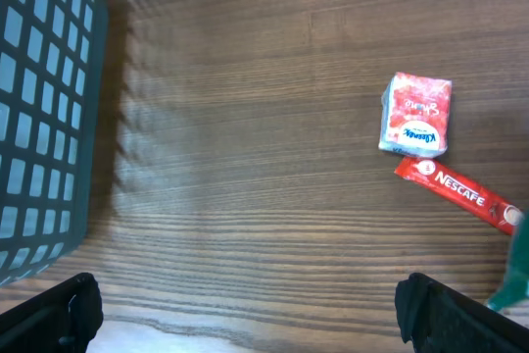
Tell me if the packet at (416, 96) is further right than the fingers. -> Yes
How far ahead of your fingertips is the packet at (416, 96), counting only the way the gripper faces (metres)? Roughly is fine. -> About 0.23 metres
